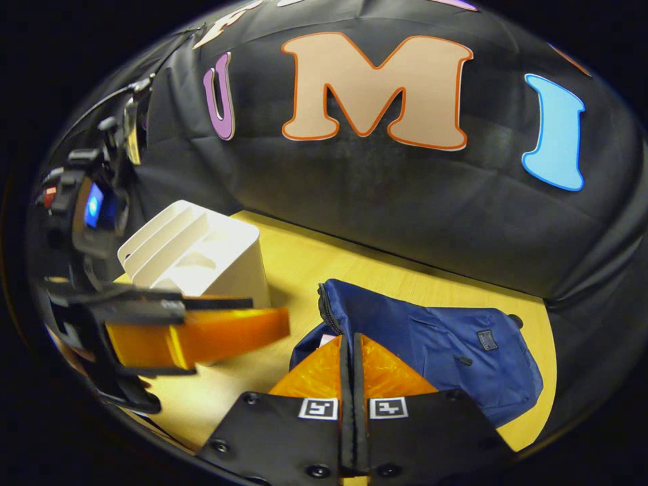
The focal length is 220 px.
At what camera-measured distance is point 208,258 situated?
0.291 metres

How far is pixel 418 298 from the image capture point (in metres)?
0.445

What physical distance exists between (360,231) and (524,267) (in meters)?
0.441

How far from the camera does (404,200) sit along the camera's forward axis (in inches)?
16.48

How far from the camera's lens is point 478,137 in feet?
0.849

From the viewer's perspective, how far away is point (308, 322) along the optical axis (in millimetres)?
399

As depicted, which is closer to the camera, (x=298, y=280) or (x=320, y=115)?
(x=320, y=115)

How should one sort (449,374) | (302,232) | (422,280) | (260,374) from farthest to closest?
(302,232)
(422,280)
(260,374)
(449,374)

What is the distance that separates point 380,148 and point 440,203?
0.564 feet

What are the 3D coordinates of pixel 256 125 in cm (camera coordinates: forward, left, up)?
(43.3, 17.1, 31.6)

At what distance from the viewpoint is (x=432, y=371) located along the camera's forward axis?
0.799ft

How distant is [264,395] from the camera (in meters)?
0.063

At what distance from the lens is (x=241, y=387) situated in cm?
27.3

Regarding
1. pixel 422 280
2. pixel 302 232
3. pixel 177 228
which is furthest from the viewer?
pixel 302 232

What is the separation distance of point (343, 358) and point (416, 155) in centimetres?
38.5

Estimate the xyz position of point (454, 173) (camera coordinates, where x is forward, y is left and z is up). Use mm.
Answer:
(328, -235, 150)

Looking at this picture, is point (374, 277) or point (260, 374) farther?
point (374, 277)

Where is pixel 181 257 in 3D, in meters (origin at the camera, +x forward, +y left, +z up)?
(0.285, 0.223, -0.023)

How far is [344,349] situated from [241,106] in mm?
577

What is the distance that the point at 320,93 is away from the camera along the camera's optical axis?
325 mm

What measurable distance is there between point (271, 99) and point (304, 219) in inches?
14.44

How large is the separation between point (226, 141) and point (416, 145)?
483 mm

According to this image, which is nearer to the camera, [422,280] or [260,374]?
[260,374]
